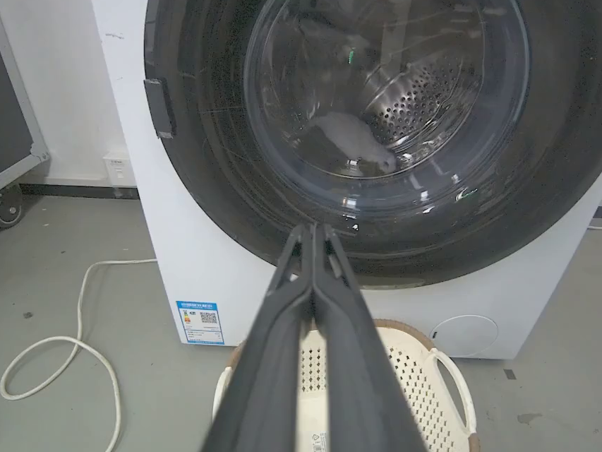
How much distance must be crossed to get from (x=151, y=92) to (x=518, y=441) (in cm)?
70.5

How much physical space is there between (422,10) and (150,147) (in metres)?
0.345

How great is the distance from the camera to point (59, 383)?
2.027ft

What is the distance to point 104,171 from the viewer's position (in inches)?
43.42

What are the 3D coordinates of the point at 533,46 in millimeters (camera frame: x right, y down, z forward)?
(231, -178, 317)

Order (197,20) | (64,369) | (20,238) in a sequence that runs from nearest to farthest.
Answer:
(197,20)
(64,369)
(20,238)

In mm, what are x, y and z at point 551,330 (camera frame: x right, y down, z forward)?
(518, 217, 683)

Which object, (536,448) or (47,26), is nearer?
(536,448)

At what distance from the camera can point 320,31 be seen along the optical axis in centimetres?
36.6

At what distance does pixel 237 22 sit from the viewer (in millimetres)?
339

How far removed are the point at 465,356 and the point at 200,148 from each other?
0.560m

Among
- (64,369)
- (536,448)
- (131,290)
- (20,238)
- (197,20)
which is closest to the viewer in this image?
(197,20)

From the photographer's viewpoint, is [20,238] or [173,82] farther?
[20,238]

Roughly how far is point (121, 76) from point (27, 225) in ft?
3.000

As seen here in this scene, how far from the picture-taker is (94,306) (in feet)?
2.509

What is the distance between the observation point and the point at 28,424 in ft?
1.832

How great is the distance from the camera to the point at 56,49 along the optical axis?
2.956ft

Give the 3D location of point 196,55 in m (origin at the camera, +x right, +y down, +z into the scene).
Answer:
(-0.106, -0.172, 0.344)

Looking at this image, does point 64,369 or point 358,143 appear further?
point 64,369

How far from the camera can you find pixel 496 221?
0.398 m

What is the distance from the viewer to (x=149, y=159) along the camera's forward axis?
1.423 feet

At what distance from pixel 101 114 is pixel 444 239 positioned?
1.007 m

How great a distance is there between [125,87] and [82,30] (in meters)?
0.700
